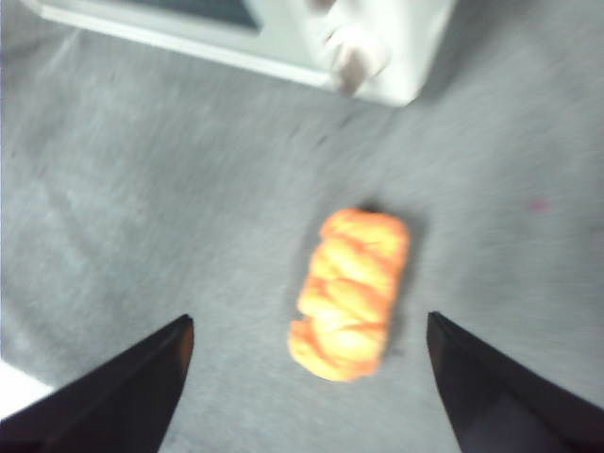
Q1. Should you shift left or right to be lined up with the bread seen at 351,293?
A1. right

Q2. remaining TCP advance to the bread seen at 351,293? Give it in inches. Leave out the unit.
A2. 4.9

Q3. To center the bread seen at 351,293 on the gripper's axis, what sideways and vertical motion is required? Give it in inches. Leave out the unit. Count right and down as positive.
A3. 1.0, 2.4

